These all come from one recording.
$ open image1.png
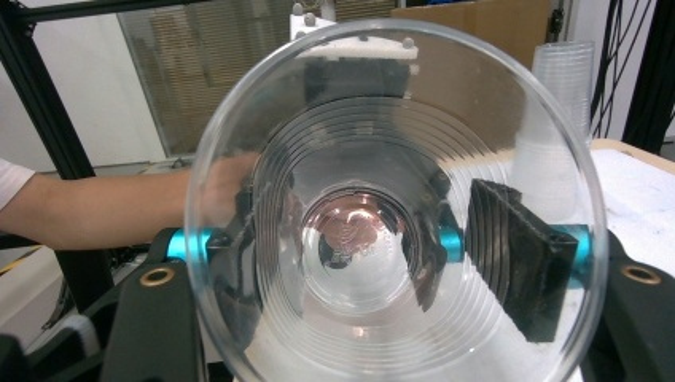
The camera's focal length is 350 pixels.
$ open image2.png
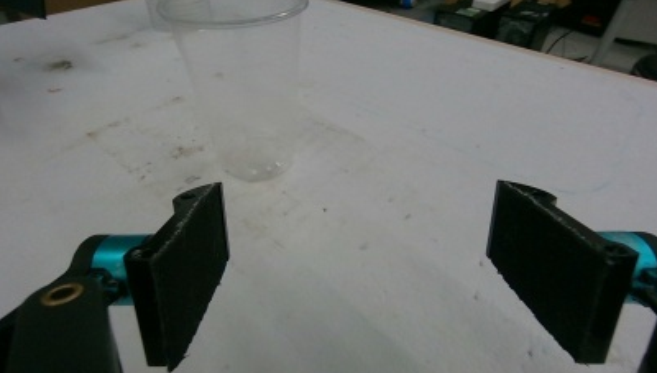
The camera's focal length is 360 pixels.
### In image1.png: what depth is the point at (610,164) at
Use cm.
48.5

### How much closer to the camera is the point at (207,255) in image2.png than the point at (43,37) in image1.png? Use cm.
228.3

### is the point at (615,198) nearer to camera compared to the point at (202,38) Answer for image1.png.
yes

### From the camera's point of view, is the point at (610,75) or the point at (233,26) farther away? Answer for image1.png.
point at (233,26)

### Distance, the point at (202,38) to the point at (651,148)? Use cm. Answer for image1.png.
233.7

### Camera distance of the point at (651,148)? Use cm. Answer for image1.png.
119.9

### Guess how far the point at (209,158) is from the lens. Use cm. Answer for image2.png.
22.7

